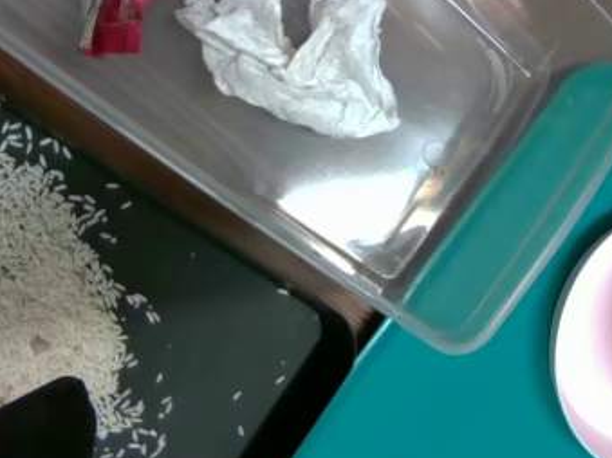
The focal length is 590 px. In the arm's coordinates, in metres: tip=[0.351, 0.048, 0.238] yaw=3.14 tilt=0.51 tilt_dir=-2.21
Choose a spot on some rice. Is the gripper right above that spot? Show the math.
Rice: at (15, 329)
Spot straight below the gripper: (237, 241)
Error right in the picture ~ -0.110 m
Error up in the picture ~ -0.041 m
Picture right, in the arm's axes = (cos(yaw), sin(yaw)) = (cos(3.14), sin(3.14)) = (-1.000, 0.002)
Picture up, in the arm's axes = (-sin(yaw), cos(yaw)) = (-0.002, -1.000)
Move = error right * picture right + error up * picture up = -0.110 * (-1.000, 0.002) + (-0.041) * (-0.002, -1.000) = (0.110, 0.041) m
Target = tip + move = (0.351, 0.048) + (0.110, 0.041) = (0.461, 0.089) m
Distance to move = sqrt(0.110**2 + 0.041**2) = 0.117 m
Lined up (within 0.02 m)? 0.117 >= 0.02, so no
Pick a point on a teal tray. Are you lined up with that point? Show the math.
Teal tray: at (439, 446)
Spot straight below the gripper: (237, 241)
Error right in the picture ~ 0.122 m
Error up in the picture ~ -0.134 m
Picture right, in the arm's axes = (cos(yaw), sin(yaw)) = (cos(3.14), sin(3.14)) = (-1.000, 0.002)
Picture up, in the arm's axes = (-sin(yaw), cos(yaw)) = (-0.002, -1.000)
Move = error right * picture right + error up * picture up = 0.122 * (-1.000, 0.002) + (-0.134) * (-0.002, -1.000) = (-0.122, 0.134) m
Target = tip + move = (0.351, 0.048) + (-0.122, 0.134) = (0.229, 0.182) m
Distance to move = sqrt((-0.122)**2 + 0.134**2) = 0.181 m
Lined up (within 0.02 m)? 0.181 >= 0.02, so no
